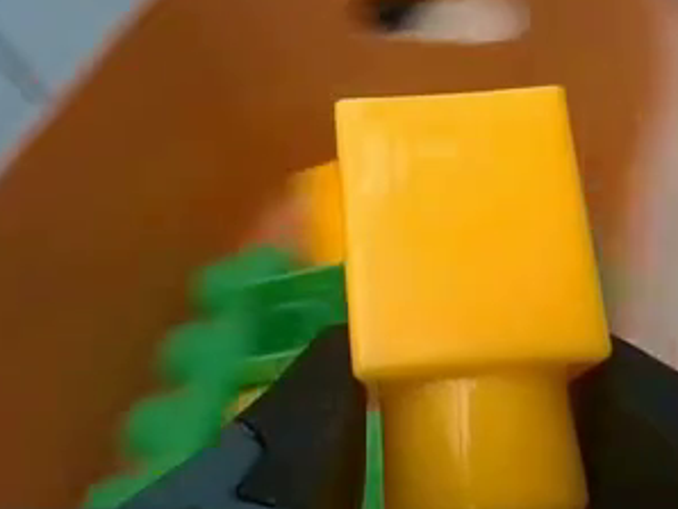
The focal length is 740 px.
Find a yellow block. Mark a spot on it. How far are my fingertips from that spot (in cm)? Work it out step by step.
Where the fingertips would meet: pixel (459, 374), depth ≈ 11.0 cm
Yellow block: pixel (478, 316), depth ≈ 8.9 cm
Ahead = object depth − fingertip depth = 8.9 − 11.0 = -2.1 cm
Right of the fingertips ≈ 0.1 cm
Down from the fingertips ≈ -1.1 cm
Total distance = √(ahead² + right² + down²) = √((-2.1)² + 0.1² + (-1.1)²) = 2.4 cm
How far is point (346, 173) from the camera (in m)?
0.096
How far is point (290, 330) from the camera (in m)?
0.261
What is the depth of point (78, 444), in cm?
24.5
